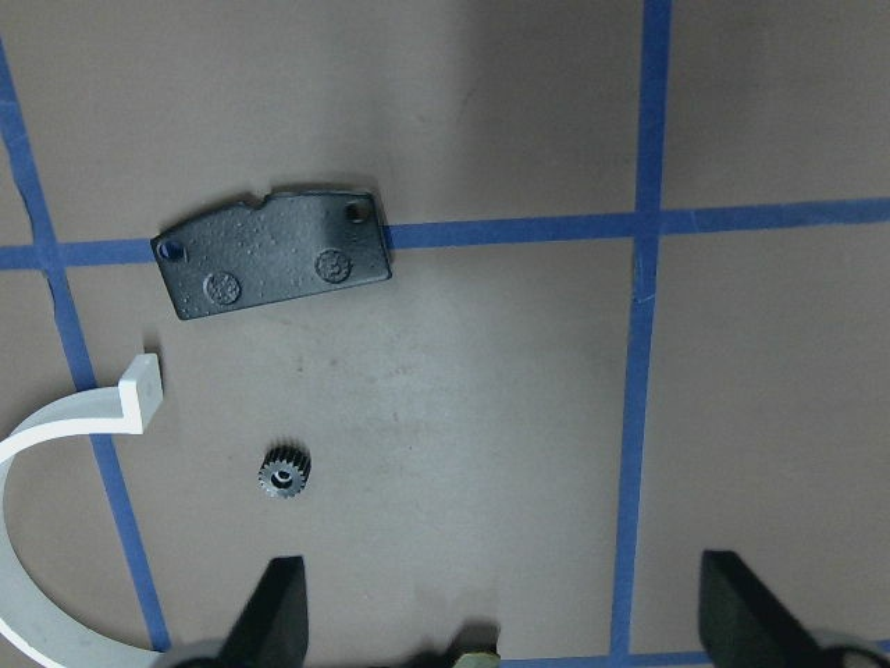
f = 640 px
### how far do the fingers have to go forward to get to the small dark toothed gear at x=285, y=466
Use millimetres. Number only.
126

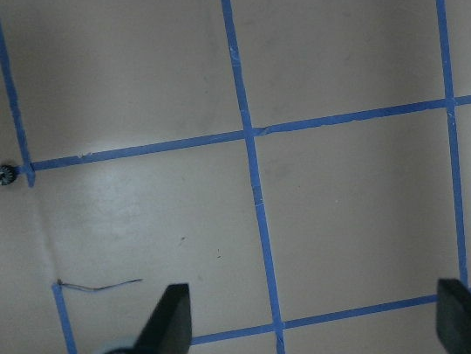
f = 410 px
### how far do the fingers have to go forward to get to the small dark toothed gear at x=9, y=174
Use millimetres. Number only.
285

